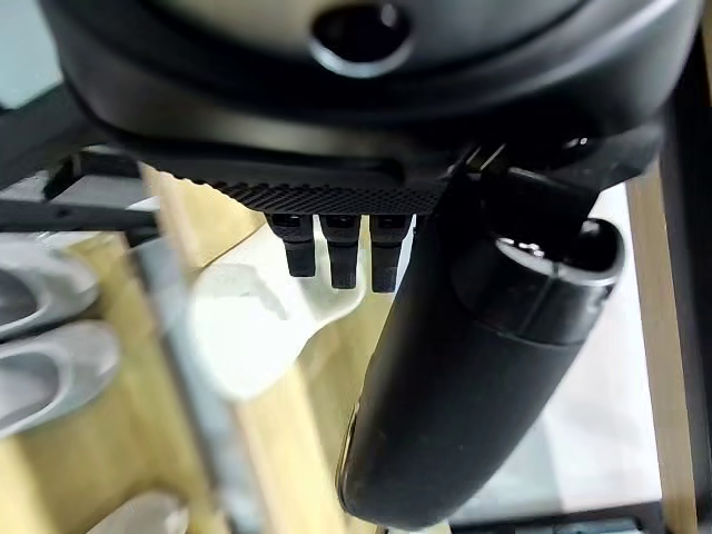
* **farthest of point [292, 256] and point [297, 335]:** point [297, 335]
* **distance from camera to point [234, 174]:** 6.1 cm
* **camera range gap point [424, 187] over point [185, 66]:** 2.3 cm
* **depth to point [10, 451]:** 34.8 cm
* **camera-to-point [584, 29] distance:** 3.8 cm
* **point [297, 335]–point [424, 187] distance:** 19.2 cm
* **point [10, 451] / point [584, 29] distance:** 55.1 cm
